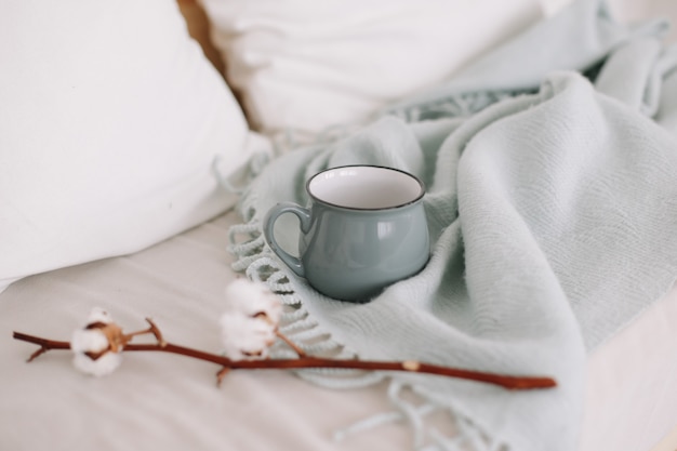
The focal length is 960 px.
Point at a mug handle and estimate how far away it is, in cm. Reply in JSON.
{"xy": [270, 231], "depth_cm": 70.0}
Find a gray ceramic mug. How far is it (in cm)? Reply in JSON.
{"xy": [357, 230], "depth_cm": 66.9}
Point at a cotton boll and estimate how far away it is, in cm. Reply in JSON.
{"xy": [249, 320], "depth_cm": 60.3}
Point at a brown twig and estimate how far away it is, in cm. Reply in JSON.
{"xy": [307, 363], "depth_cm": 62.3}
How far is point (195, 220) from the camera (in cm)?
84.2
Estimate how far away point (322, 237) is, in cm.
68.1
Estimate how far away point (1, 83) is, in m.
0.72
